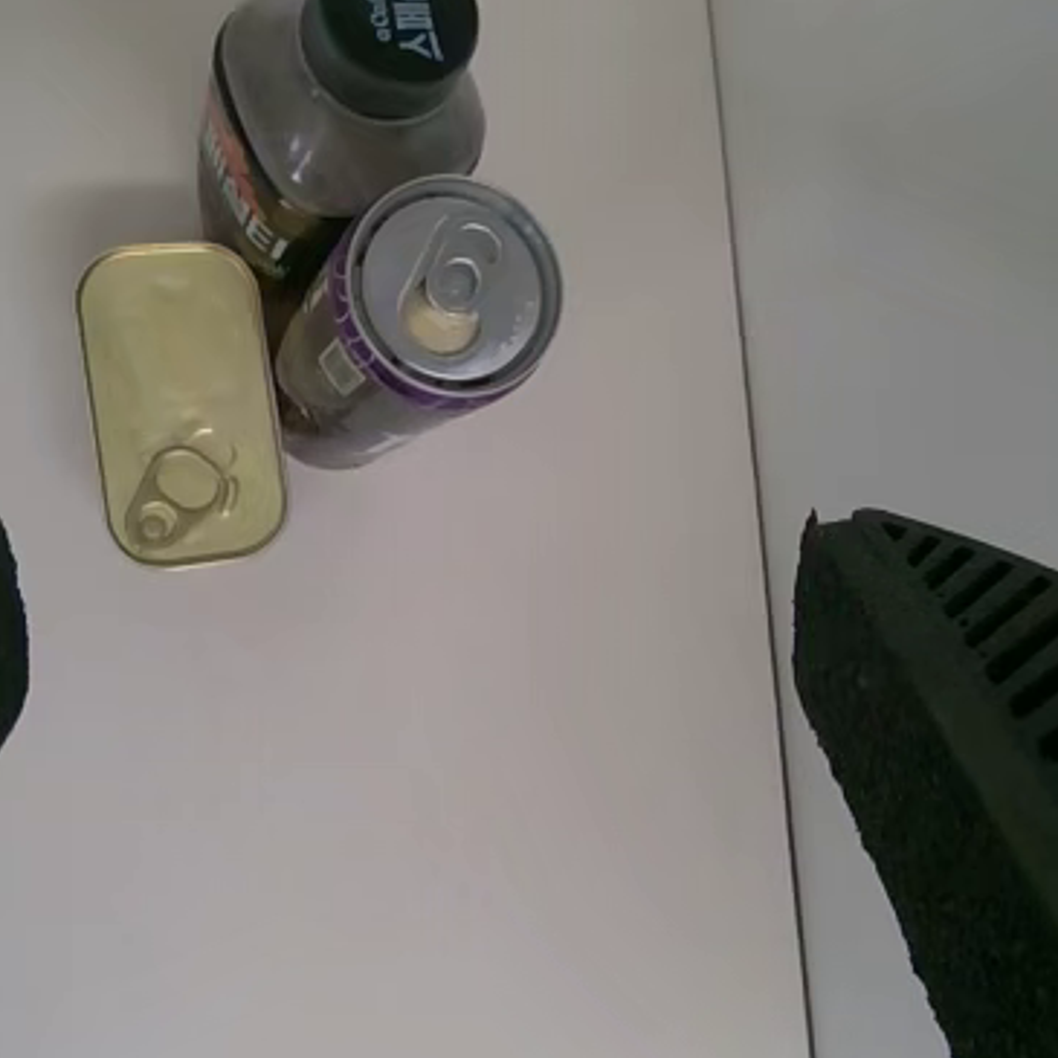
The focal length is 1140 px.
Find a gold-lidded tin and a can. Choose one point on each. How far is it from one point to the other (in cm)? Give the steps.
Gold-lidded tin: pixel (172, 323), depth ≈ 35.2 cm
Can: pixel (427, 317), depth ≈ 27.3 cm
Difference across the image ≈ 8.4 cm
Depth difference = 35.2 - 27.3 = 7.9 cm
Distance = √(difference across the image² + depth difference²) = √(8.4² + 7.9²) = 11.5 cm
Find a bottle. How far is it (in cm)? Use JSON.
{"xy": [346, 100], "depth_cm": 27.1}
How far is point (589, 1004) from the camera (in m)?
0.420
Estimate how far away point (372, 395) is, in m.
0.283
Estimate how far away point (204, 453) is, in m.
0.352
